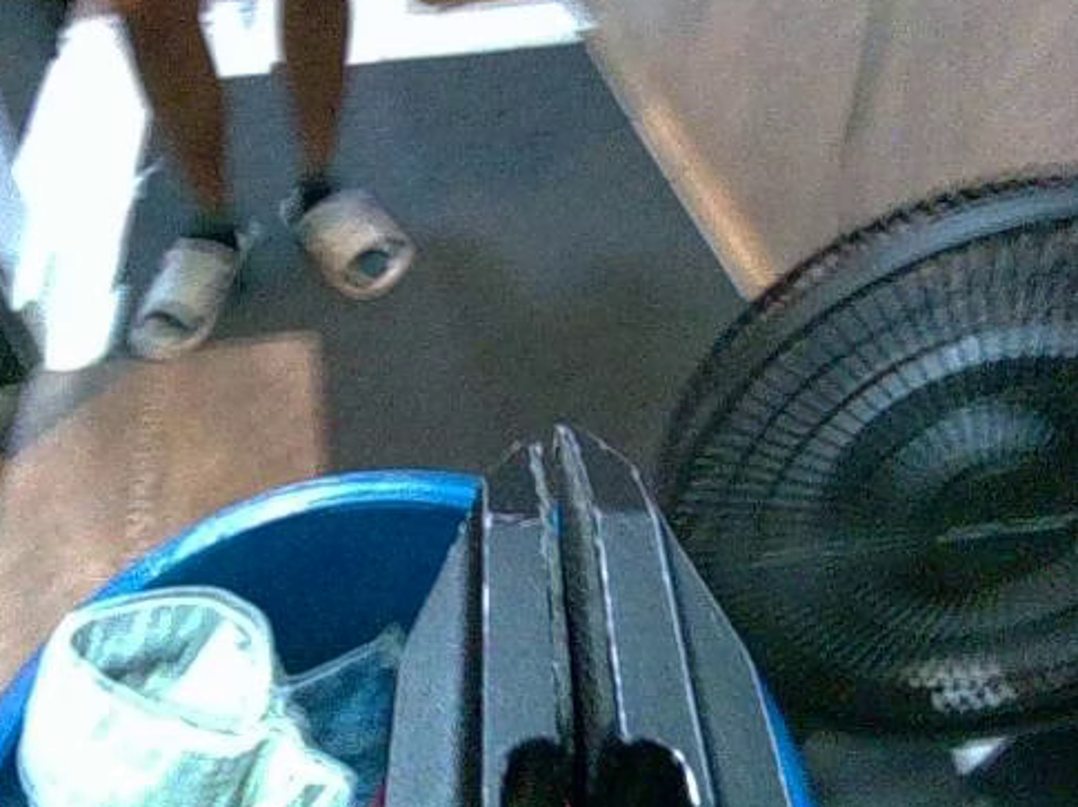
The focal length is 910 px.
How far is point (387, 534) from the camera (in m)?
0.415
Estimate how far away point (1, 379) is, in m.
1.044
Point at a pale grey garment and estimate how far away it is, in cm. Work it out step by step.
Position in the image: (170, 774)
Endpoints: (21, 739), (303, 739)
Apparent size = 303 - 21 = 282 px
Physical size ~ 9.9 cm
Distance = focal length * physical size / apparent size = 910 * 9.9 / 282 = 31.9 cm
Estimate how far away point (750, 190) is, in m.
1.150
